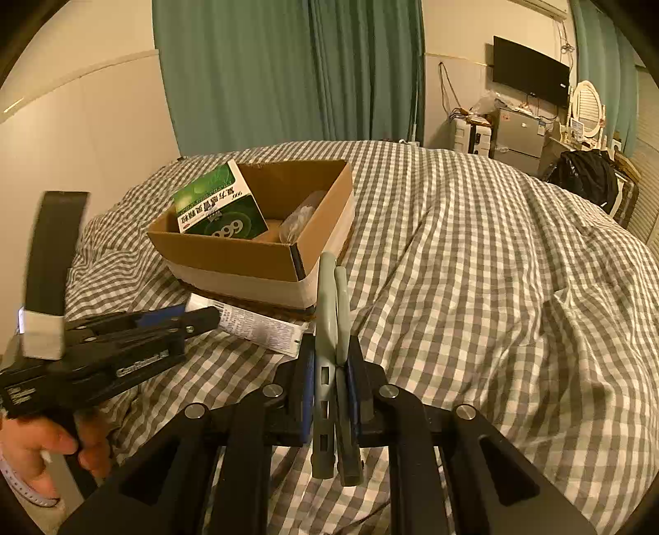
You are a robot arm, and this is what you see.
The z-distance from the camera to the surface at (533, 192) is 14.7 inches.
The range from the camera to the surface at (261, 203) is 15.8 inches.
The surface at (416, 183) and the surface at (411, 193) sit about 1.6 inches from each other.
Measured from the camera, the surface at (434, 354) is 8.0 inches away.
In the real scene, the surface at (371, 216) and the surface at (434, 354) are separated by 9.6 inches, point to point.
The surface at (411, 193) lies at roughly 16.3 inches from the camera.
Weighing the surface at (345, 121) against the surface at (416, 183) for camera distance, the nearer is the surface at (416, 183).
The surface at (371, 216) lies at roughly 15.0 inches from the camera.
